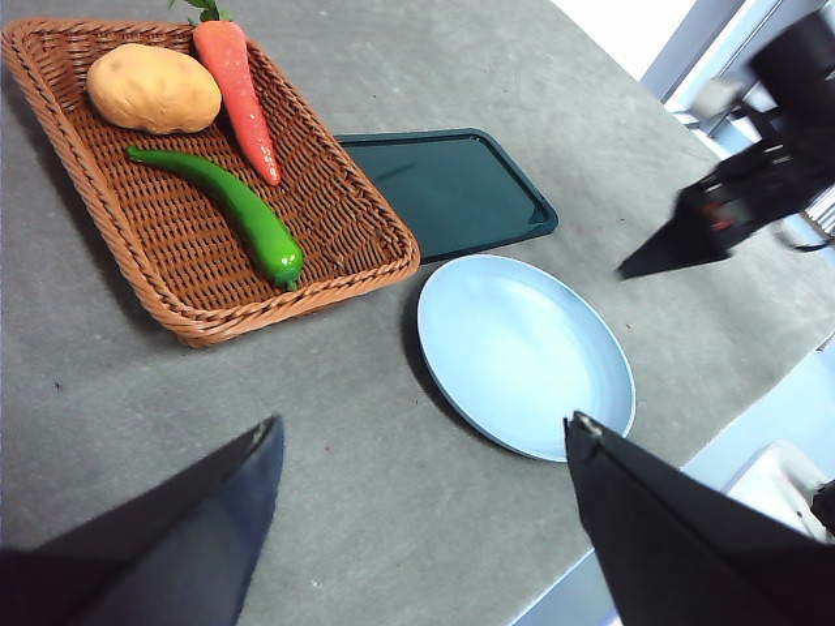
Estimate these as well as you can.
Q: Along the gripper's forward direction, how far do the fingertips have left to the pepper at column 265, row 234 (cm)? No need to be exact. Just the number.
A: 29
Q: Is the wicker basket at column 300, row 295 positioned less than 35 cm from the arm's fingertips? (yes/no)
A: Yes
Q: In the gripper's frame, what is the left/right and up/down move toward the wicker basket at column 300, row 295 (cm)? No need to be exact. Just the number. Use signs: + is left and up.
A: [8, -4]
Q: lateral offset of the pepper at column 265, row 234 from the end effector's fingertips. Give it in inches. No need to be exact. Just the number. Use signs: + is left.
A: 4
